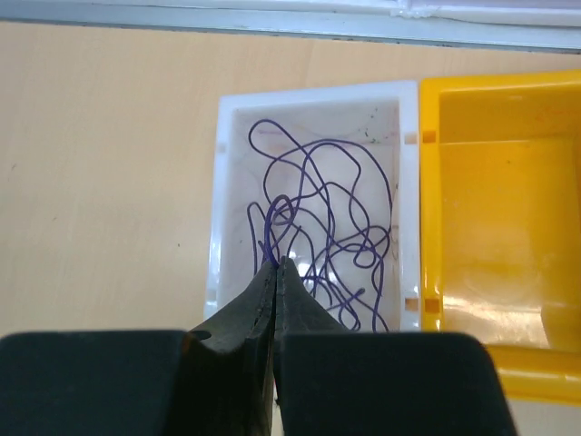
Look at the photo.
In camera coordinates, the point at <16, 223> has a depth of 35 centimeters.
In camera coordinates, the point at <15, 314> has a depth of 33 centimeters.
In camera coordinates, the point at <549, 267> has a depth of 24 centimeters.
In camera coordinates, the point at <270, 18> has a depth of 33 centimeters.
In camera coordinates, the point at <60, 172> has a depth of 35 centimeters.
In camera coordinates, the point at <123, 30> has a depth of 35 centimeters.
